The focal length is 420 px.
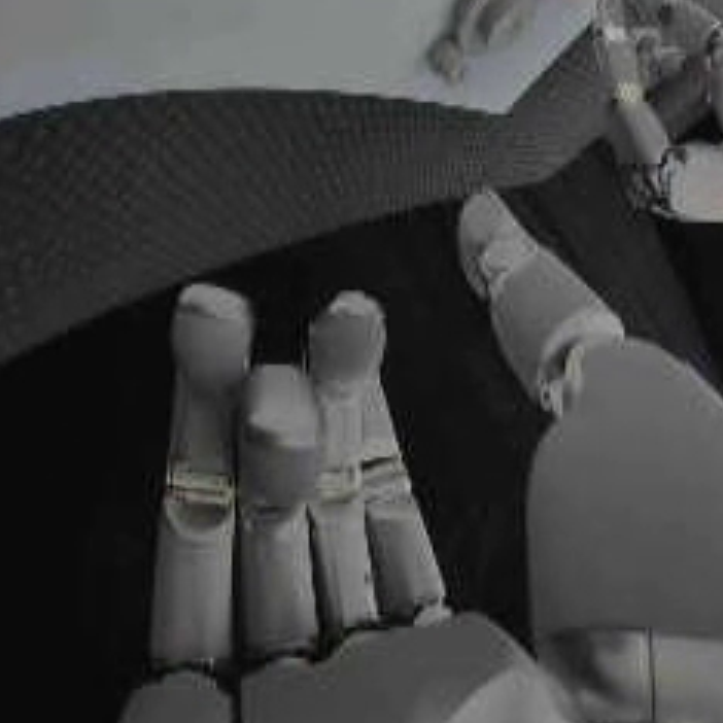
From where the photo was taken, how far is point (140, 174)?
0.599 feet

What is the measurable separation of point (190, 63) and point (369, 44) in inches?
3.61

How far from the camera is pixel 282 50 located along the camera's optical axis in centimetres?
16.8

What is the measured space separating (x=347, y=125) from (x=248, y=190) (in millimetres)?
70

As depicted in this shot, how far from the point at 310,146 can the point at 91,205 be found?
0.131 meters

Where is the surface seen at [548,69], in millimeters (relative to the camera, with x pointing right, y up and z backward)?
(164, 222, -323)

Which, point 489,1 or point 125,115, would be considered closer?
point 125,115

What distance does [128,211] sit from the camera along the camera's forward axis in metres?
0.195

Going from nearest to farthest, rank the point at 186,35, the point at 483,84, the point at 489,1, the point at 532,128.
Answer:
the point at 186,35
the point at 489,1
the point at 483,84
the point at 532,128

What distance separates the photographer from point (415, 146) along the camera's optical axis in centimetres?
33.0

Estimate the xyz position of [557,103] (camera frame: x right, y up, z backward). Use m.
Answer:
(0.218, 0.247, -0.410)

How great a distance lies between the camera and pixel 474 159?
430mm

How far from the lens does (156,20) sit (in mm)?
120

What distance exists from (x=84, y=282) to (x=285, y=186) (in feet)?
0.440

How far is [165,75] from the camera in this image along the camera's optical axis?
14.3 centimetres

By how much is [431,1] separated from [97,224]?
0.189 meters

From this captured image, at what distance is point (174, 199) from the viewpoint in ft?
0.697

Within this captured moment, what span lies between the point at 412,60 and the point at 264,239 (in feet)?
0.500

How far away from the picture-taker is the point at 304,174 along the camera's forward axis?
10.68 inches

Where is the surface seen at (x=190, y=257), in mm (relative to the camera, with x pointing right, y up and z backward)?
(-115, 54, -266)

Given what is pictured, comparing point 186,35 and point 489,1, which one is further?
point 489,1

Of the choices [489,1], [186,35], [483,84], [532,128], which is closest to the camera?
[186,35]
